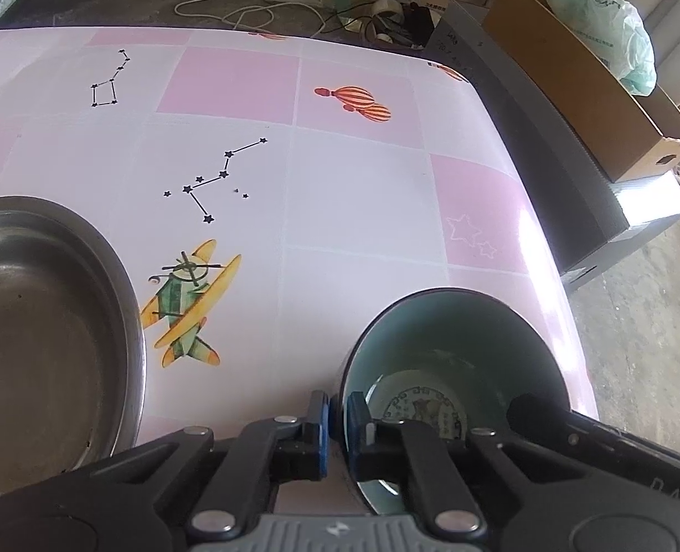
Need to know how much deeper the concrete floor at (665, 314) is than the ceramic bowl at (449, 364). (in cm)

88.7 cm

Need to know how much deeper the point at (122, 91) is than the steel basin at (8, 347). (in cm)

10.2 cm

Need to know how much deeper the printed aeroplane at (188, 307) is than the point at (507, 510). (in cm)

14.1 cm

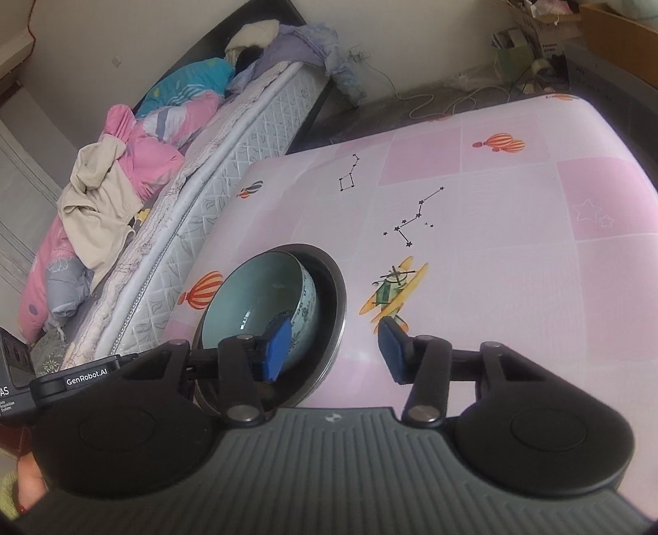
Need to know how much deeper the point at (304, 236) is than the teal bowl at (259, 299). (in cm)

8.8 cm

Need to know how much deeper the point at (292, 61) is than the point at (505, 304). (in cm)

95.4 cm

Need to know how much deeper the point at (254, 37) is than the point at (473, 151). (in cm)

98.2 cm

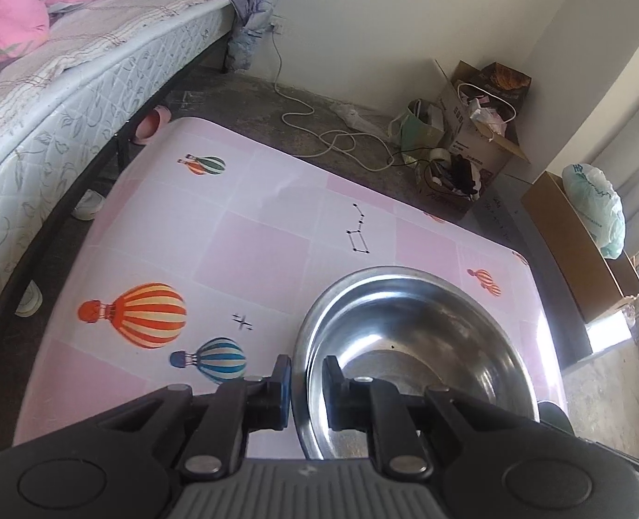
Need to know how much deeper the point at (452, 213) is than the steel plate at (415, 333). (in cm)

111.3 cm

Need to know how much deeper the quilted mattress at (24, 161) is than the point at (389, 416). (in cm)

30.2 cm

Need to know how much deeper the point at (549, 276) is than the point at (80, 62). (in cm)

31.4 cm

